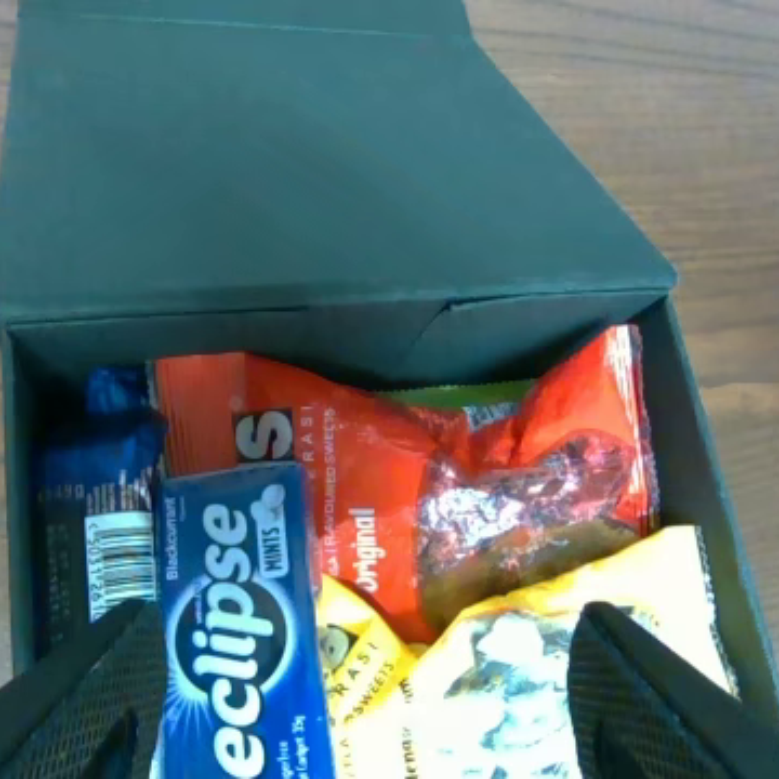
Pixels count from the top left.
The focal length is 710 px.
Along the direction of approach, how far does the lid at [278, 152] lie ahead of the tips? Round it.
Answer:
7 in ahead.
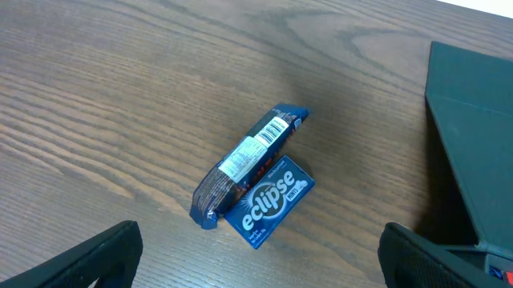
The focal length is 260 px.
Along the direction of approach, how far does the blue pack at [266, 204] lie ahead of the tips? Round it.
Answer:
4 in ahead.
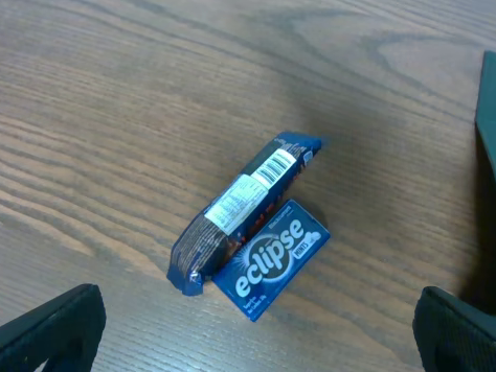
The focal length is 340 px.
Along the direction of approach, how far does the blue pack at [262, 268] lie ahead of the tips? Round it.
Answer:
4 in ahead.
